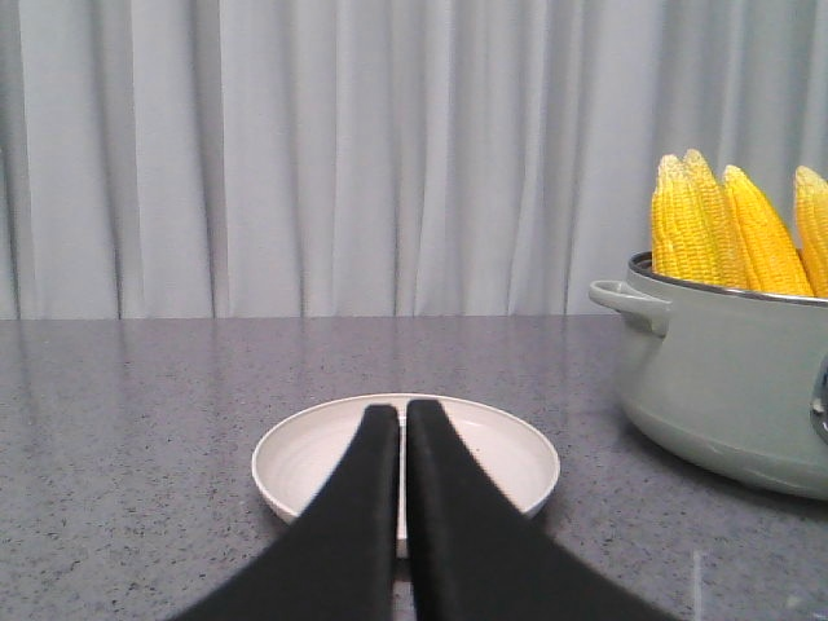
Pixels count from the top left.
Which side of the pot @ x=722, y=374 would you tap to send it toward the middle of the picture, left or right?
Right
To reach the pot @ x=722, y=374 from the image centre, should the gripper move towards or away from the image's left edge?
Away from
